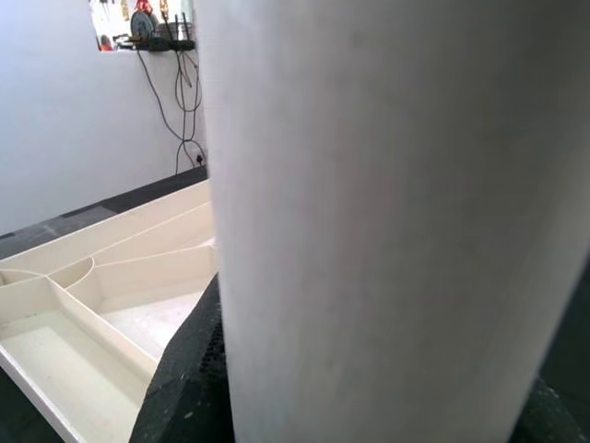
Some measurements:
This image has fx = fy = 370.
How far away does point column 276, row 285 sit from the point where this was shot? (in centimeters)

5.2

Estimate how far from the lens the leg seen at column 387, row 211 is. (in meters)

0.044

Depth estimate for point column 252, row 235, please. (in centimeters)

5.1

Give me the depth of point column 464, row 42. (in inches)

1.4

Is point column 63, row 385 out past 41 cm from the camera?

No

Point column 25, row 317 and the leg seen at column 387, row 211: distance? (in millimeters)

297

